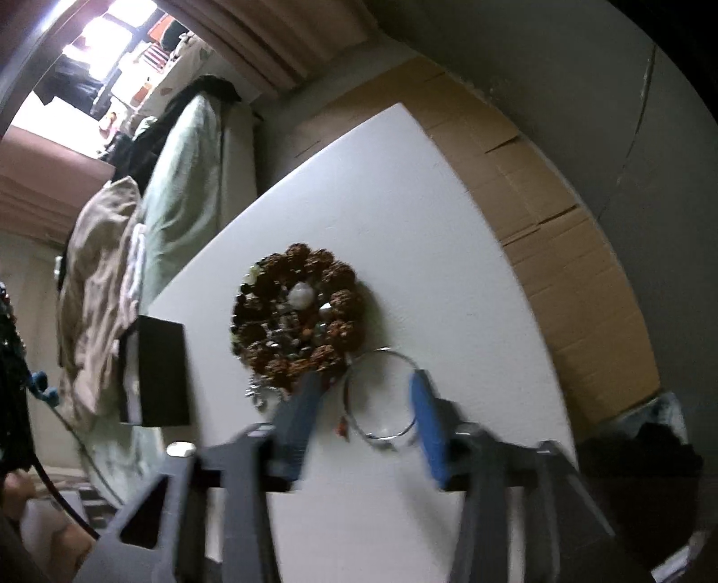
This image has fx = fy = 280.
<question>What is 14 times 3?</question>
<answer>42</answer>
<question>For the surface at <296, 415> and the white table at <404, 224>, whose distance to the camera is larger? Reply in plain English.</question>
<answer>The white table at <404, 224> is further.</answer>
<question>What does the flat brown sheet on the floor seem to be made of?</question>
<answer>It seems to be made of cardboard.</answer>
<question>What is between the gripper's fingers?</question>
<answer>A thin metal ring or bangle</answer>
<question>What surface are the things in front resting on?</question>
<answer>A white tabletop</answer>
